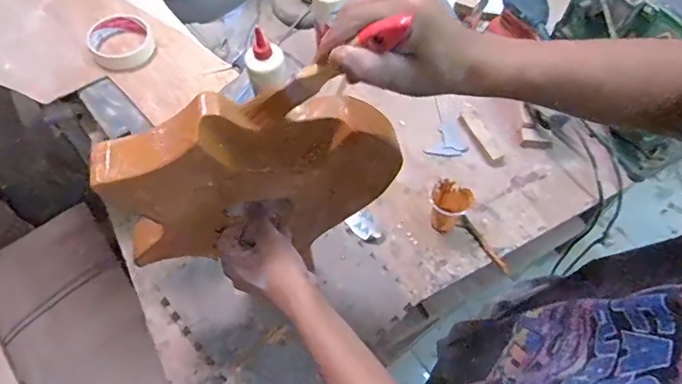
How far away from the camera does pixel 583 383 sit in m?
0.327

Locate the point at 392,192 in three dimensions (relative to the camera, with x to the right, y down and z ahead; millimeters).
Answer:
(93, 1, 887)

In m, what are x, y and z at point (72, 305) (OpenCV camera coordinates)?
(-0.654, 0.277, 1.200)

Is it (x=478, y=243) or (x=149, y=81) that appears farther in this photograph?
(x=478, y=243)

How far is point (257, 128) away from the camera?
0.439m

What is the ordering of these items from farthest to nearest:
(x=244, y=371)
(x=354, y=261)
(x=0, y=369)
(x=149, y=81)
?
(x=0, y=369)
(x=354, y=261)
(x=244, y=371)
(x=149, y=81)

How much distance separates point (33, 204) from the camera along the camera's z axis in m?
1.316

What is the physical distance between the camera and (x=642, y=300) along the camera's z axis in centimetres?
33.4

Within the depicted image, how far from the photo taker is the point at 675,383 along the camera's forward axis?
27.1 centimetres

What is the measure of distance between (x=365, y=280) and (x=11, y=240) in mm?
1076

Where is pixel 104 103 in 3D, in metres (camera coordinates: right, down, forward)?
(-0.320, -0.120, 0.667)

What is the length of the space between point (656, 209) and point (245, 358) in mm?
1423

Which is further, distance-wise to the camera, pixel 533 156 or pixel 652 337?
pixel 533 156

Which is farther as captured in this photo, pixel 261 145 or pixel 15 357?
pixel 15 357

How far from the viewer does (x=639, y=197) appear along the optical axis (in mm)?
1594

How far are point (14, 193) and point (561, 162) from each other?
1.304 metres

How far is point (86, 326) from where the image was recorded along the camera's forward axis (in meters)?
1.193

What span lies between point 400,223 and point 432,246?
6.8cm

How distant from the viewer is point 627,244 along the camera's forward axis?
156.9 cm

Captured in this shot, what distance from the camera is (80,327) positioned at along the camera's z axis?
3.889ft

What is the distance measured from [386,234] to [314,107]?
0.430 m

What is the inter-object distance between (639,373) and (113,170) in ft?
1.403

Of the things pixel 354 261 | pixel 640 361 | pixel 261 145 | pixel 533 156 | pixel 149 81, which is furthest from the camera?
pixel 533 156
